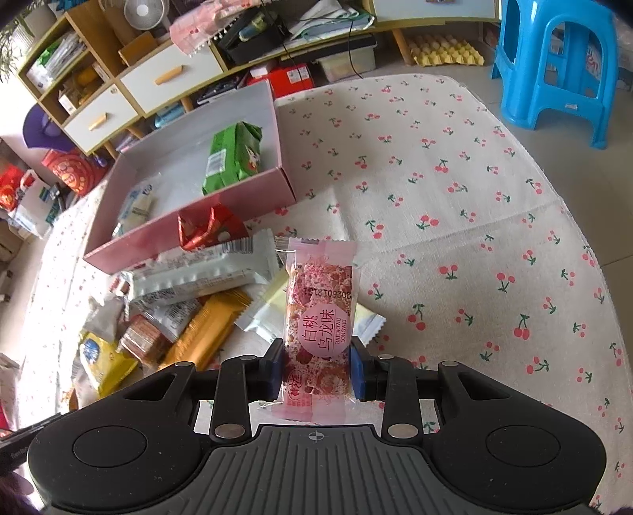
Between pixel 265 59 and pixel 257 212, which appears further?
pixel 265 59

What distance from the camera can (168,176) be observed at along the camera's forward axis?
0.344m

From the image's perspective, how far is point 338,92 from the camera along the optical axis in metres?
0.334

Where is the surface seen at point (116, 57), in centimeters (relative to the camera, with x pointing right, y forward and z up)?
(-75.6, 68.7, 81.1)

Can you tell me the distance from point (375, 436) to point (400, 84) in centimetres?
39.0

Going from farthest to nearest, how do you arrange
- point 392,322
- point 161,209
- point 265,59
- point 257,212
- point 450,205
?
point 265,59 > point 161,209 > point 257,212 > point 450,205 > point 392,322

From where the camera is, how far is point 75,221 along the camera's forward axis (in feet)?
1.329

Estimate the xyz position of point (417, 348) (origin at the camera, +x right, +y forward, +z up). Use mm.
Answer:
(64, 178, -48)

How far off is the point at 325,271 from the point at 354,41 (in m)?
1.011

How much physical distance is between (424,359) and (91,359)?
0.294m

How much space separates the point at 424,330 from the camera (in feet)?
0.596

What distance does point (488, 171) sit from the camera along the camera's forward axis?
22.1 centimetres

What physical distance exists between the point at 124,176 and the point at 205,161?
14.2 cm

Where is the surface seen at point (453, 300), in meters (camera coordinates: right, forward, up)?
(0.092, 0.185, -0.019)

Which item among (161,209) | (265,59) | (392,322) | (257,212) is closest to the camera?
(392,322)

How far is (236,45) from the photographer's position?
733mm

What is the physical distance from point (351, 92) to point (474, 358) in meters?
0.334

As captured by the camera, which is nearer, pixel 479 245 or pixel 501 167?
pixel 479 245

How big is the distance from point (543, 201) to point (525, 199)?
0.018 metres

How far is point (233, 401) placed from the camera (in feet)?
0.224

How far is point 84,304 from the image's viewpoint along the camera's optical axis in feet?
0.953

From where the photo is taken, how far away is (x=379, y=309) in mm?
197

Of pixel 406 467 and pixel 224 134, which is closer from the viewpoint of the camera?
pixel 406 467
